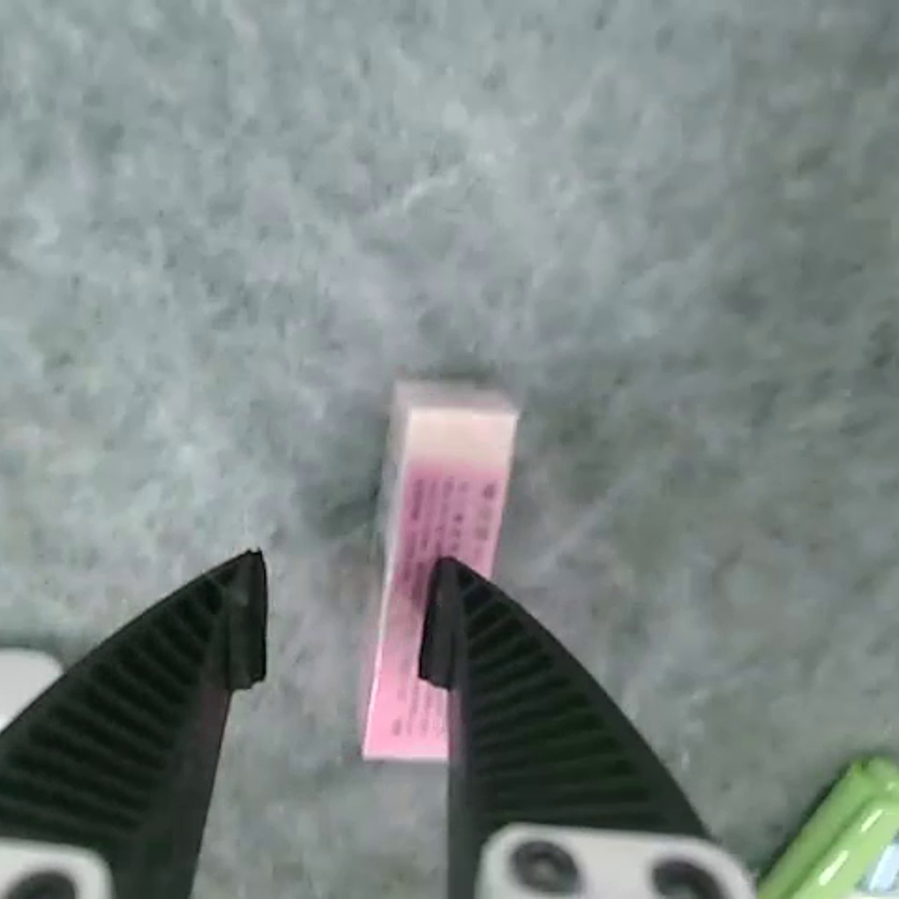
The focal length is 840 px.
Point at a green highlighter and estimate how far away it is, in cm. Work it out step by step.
Location: (866, 810)
Opposite edges: (810, 818), (870, 866)
Apparent size = √((870 − 810)² + (866 − 818)²) = 77 px
Real size ≈ 1.5 cm
Depth = focal length × real size / apparent size = 840 × 1.5 / 77 = 16.4 cm
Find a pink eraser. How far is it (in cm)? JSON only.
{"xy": [448, 457], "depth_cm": 12.3}
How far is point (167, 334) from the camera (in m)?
0.12
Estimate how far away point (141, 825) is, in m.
0.08
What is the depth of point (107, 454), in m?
0.13
